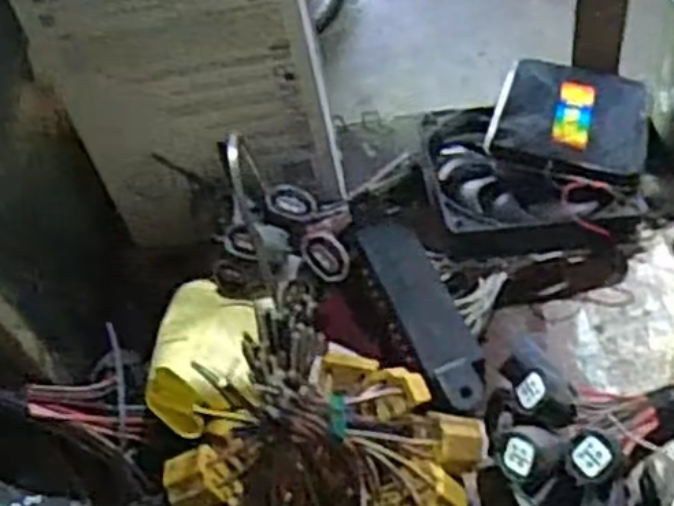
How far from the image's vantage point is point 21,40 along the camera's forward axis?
489mm

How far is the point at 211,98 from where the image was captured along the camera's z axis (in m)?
0.533

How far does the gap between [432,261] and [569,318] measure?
3.62 inches

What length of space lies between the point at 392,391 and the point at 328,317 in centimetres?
12.1

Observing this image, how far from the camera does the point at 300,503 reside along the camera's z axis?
1.494 feet

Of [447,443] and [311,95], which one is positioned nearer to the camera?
[447,443]

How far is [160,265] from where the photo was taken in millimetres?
605

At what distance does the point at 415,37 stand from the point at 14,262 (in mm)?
1484

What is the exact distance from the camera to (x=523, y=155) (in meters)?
0.568

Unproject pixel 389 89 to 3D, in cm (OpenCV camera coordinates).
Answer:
(10.7, -31.5, 185.0)

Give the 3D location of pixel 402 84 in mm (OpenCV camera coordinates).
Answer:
(130, -323, 1834)

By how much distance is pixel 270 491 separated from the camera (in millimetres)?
458

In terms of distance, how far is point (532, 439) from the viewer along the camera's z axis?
1.413 ft

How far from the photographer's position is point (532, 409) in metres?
0.447

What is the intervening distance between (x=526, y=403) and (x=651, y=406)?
0.080 metres

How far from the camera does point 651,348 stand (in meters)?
0.531

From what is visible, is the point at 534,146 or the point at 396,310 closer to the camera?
the point at 396,310

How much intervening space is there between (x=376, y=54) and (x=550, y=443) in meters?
1.520

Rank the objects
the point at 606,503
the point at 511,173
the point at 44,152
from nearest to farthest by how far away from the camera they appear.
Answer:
the point at 606,503
the point at 44,152
the point at 511,173

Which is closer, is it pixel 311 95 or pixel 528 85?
pixel 311 95

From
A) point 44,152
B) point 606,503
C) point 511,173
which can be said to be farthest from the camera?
point 511,173

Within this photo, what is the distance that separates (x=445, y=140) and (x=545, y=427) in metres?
0.220

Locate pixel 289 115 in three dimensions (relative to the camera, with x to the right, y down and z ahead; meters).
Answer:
(-0.025, -0.077, 0.543)
